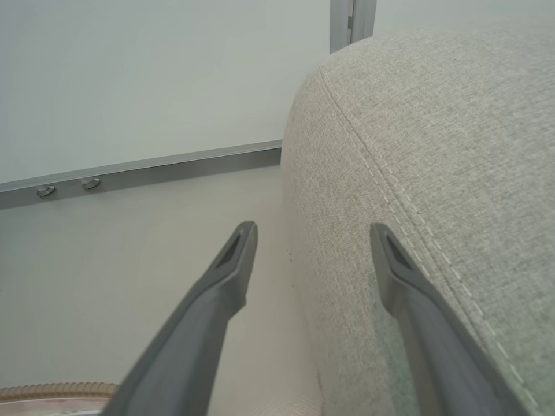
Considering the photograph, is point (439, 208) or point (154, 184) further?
point (154, 184)

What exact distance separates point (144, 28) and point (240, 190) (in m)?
0.324

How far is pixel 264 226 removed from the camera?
1.795ft

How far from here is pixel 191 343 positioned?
0.067 meters

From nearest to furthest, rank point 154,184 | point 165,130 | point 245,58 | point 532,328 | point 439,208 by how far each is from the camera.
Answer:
point 532,328 < point 439,208 < point 245,58 < point 165,130 < point 154,184

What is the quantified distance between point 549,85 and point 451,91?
0.046 m

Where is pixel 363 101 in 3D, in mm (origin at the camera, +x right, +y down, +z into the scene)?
(55, -68, 177)

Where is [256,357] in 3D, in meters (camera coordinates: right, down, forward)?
(-0.028, 0.206, 0.391)

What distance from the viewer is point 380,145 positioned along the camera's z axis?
5.87 inches

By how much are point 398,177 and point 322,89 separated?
122 millimetres

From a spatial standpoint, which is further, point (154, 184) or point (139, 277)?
point (154, 184)

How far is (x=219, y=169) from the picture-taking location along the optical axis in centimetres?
67.8

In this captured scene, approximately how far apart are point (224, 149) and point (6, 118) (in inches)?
15.00

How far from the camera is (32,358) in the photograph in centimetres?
43.2

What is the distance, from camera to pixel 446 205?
111 millimetres

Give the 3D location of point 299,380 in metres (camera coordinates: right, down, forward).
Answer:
(0.028, 0.224, 0.365)

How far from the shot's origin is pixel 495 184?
0.347 ft

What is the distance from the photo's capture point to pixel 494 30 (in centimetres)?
18.6

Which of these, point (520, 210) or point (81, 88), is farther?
point (81, 88)

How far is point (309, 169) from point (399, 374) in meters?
0.136

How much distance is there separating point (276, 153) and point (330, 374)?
58.8 cm

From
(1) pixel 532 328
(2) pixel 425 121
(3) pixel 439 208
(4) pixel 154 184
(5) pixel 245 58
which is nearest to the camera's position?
(1) pixel 532 328

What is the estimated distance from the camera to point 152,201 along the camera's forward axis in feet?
2.081
